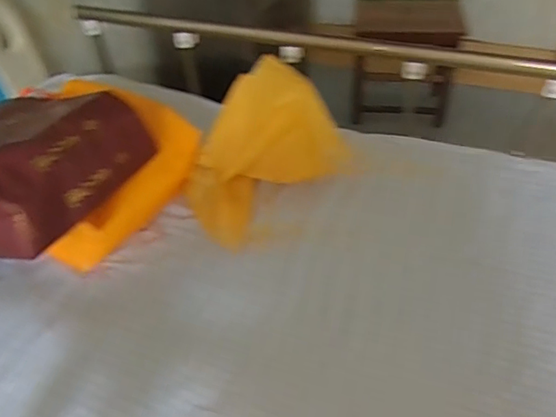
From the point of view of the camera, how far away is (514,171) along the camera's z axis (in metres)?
1.064

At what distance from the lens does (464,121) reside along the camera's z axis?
2.105m

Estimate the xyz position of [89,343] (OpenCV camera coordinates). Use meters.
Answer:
(-0.292, 0.210, 0.800)

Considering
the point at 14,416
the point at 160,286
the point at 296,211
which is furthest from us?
the point at 296,211

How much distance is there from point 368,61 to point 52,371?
5.931 ft

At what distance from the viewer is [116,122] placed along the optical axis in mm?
876

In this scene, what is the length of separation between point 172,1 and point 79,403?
1.290 m

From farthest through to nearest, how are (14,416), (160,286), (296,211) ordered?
(296,211) → (160,286) → (14,416)

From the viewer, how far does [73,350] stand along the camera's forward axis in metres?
0.793

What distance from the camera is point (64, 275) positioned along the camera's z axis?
0.922 metres

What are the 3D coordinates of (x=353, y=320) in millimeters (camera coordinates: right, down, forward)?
(120, 179, 824)

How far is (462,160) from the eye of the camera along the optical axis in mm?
1101

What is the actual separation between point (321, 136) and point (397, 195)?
0.679ft

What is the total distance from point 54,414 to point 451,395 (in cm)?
55.9

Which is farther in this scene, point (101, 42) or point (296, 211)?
point (101, 42)

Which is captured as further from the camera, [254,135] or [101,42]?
[101,42]

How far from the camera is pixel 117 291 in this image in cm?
87.0

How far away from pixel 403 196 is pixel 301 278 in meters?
0.294

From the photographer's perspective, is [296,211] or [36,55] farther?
[36,55]

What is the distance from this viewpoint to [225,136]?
0.977 metres

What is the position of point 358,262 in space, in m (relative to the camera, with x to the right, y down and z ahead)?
(0.140, 0.094, 0.898)

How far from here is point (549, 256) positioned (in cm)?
90.4

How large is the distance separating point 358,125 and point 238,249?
152.9 centimetres
